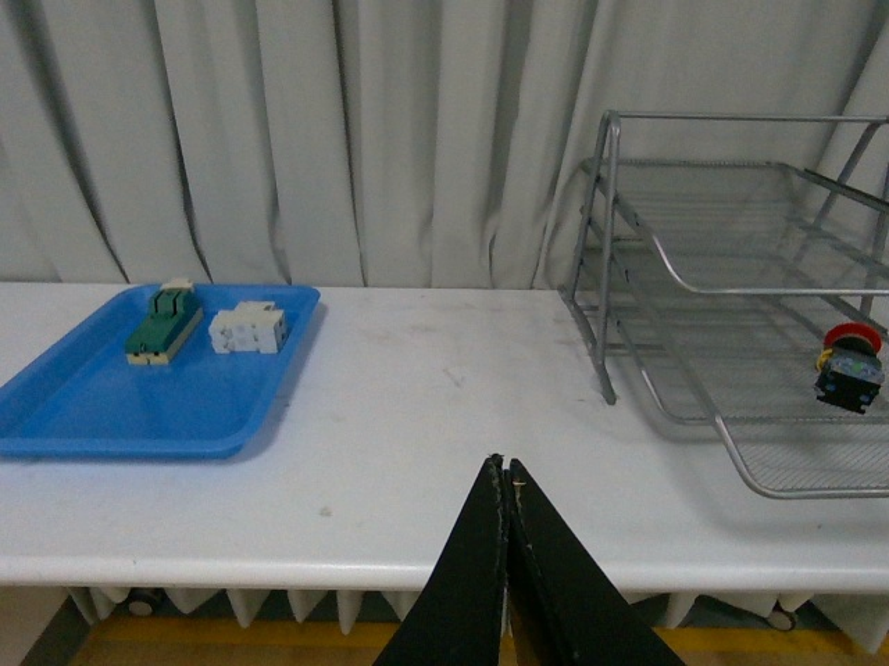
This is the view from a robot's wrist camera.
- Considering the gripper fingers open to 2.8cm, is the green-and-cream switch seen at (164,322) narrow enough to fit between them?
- no
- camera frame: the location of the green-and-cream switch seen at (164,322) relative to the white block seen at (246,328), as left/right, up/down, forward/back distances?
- 10.2cm left, 0.7cm up and 1.5cm forward
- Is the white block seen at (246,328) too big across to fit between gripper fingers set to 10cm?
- no
